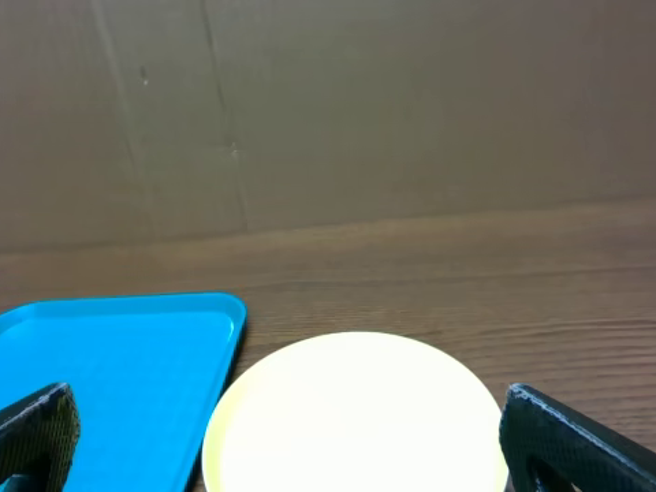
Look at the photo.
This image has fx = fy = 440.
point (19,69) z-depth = 561 mm
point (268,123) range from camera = 584 mm
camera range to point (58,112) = 585 mm
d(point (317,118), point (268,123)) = 66 mm
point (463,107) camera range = 570 mm
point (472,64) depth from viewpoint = 548 mm
